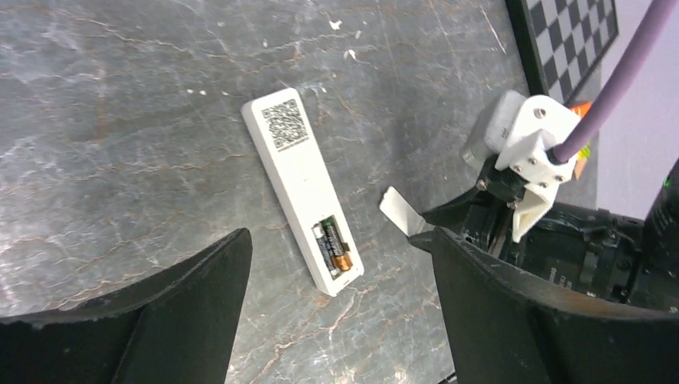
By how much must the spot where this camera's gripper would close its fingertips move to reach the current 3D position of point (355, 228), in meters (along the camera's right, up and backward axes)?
(0.010, -0.011, -0.140)

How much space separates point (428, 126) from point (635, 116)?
1.707ft

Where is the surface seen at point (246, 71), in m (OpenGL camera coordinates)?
(-0.064, 0.079, -0.225)

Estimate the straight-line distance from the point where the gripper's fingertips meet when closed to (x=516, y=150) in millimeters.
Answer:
91

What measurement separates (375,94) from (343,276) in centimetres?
15.3

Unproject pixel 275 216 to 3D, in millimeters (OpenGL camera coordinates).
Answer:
(-49, -16, -244)

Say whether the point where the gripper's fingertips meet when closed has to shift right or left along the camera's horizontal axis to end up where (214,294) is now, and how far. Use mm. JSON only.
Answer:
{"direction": "left", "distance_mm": 37}

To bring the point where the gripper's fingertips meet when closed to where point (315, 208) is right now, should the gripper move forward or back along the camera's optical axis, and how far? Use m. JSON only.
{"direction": "forward", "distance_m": 0.090}

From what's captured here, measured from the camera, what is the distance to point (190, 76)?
0.204 m

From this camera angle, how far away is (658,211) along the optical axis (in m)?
0.158

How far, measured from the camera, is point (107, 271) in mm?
185

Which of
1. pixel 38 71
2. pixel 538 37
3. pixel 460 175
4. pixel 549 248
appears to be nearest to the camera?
pixel 38 71

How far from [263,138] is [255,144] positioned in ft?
0.049

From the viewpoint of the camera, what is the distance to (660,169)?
23.41 inches

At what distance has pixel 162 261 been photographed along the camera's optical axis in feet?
0.661

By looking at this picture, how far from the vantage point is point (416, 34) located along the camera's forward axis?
320 millimetres

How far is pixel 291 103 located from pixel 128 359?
0.184 metres

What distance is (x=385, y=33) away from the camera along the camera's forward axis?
0.296 m

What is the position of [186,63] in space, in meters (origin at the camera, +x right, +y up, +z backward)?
(-0.093, 0.077, -0.203)

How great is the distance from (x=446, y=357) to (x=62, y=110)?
39.7 centimetres

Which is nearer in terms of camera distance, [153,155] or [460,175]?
[153,155]

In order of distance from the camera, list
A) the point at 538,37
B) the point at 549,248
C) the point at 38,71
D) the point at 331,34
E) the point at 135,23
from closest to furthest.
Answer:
the point at 38,71 → the point at 135,23 → the point at 549,248 → the point at 331,34 → the point at 538,37

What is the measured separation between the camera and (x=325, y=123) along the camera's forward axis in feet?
0.868

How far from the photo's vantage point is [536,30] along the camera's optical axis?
16.46 inches

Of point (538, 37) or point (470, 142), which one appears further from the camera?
point (538, 37)

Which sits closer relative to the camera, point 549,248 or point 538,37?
point 549,248

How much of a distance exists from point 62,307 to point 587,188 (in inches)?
28.77
